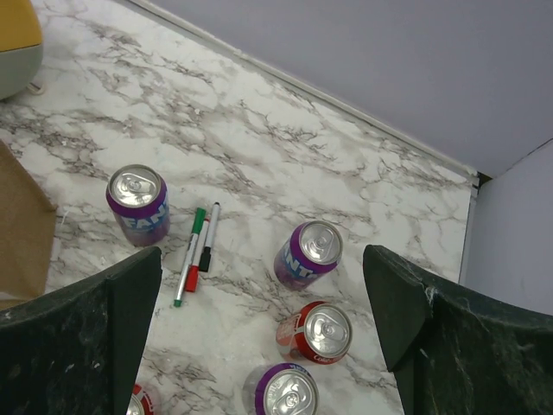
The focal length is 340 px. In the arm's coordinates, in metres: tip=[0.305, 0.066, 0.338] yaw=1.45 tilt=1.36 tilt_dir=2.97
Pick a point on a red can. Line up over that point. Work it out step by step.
Red can: pixel (315, 335)
Going straight down, the gripper lands at: (214, 338)
Gap right in the picture ≈ 0.096 m
Gap up in the picture ≈ -0.008 m
Picture right, in the arm's axes = (cos(yaw), sin(yaw)) = (cos(1.45), sin(1.45)) = (0.121, 0.993)
Picture up, in the arm's axes = (-sin(yaw), cos(yaw)) = (-0.993, 0.121)
Move = gap right × picture right + gap up × picture up = 0.096 × (0.121, 0.993) + (-0.008) × (-0.993, 0.121) = (0.020, 0.094) m
New position = tip + move = (0.305, 0.066) + (0.020, 0.094) = (0.325, 0.160) m
Distance to move = √(0.020² + 0.094²) = 0.096 m
Already lined up (within 0.02 m)? 0.096 ≥ 0.02, so no
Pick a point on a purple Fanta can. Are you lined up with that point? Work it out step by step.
Purple Fanta can: pixel (281, 389)
Going straight down, the gripper lands at: (214, 338)
Gap right in the picture ≈ 0.058 m
Gap up in the picture ≈ -0.056 m
Picture right, in the arm's axes = (cos(yaw), sin(yaw)) = (cos(1.45), sin(1.45)) = (0.121, 0.993)
Picture up, in the arm's axes = (-sin(yaw), cos(yaw)) = (-0.993, 0.121)
Move = gap right × picture right + gap up × picture up = 0.058 × (0.121, 0.993) + (-0.056) × (-0.993, 0.121) = (0.063, 0.051) m
New position = tip + move = (0.305, 0.066) + (0.063, 0.051) = (0.368, 0.117) m
Distance to move = √(0.063² + 0.051²) = 0.081 m
Lined up (within 0.02 m)? 0.081 ≥ 0.02, so no
